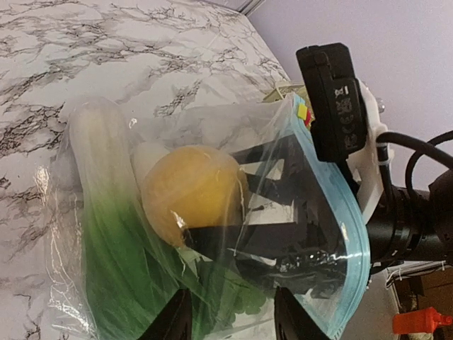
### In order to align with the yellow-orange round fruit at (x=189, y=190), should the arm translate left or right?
left

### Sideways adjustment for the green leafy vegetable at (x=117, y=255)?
8.5 cm left

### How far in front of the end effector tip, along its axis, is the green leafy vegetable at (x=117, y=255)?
5.4 cm

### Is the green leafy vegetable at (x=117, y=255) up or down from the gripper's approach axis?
down

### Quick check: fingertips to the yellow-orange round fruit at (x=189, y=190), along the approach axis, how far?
5.9 cm

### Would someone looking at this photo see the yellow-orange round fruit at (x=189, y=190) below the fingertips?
no

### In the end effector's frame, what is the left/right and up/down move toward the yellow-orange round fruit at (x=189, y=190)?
2.6 cm left, 2.1 cm up

